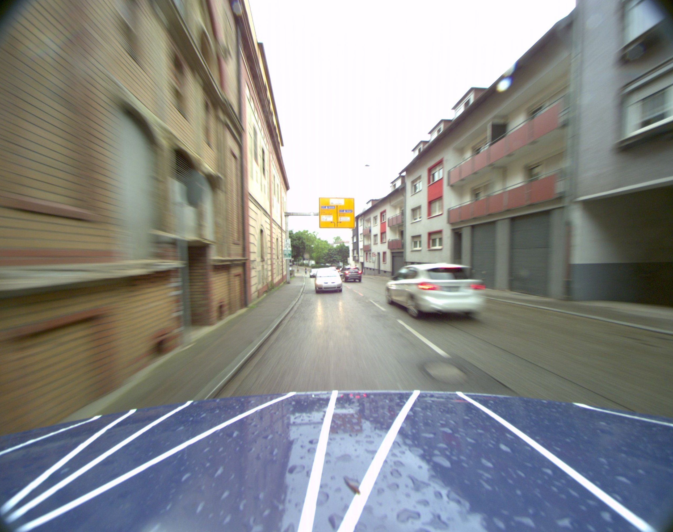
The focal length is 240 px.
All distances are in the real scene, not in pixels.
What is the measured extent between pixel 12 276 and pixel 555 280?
14.3 meters

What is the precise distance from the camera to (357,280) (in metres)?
26.2

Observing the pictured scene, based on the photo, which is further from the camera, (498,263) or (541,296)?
(498,263)

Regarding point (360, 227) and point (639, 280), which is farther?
point (360, 227)

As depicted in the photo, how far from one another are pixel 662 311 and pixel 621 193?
3949 mm

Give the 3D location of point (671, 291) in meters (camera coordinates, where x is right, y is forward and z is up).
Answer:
(13.05, 9.48, -1.00)

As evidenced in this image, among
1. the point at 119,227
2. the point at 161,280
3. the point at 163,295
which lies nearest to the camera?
the point at 119,227

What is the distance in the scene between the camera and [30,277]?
2.05m

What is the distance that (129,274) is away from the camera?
3.32 m

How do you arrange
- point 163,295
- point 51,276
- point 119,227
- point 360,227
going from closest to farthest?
point 51,276 < point 119,227 < point 163,295 < point 360,227

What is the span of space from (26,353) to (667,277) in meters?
17.1

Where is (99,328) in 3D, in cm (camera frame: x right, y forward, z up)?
(-269, 272, -71)

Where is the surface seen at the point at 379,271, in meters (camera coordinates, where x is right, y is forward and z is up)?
(6.41, 36.22, -0.88)

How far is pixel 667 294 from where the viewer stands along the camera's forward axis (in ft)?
31.2

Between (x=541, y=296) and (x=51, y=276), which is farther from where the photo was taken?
(x=541, y=296)

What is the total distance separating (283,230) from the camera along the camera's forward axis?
948 inches

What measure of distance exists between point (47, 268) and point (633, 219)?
51.4ft

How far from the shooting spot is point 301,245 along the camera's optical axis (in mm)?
42591

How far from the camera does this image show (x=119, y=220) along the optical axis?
3.40 metres

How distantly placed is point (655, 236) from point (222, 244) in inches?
620

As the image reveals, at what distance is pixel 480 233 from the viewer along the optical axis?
15047 mm

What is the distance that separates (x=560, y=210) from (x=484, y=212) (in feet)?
13.9

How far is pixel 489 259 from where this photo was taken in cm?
1427
